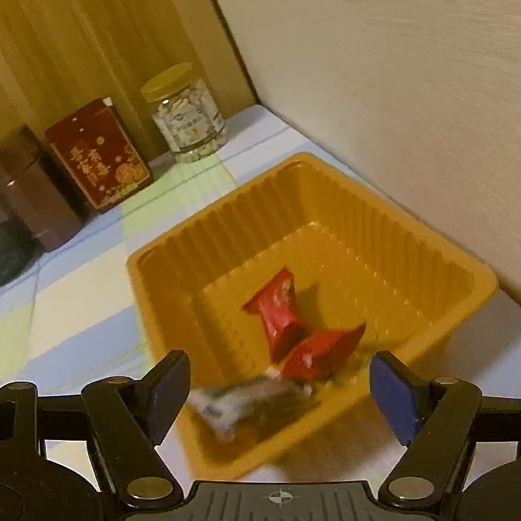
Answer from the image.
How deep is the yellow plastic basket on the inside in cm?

6.6

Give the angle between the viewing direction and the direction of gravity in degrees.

52

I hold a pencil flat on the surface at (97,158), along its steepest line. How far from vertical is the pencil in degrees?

1

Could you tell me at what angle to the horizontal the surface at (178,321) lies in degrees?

72

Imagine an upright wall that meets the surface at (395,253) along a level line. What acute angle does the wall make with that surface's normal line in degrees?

78

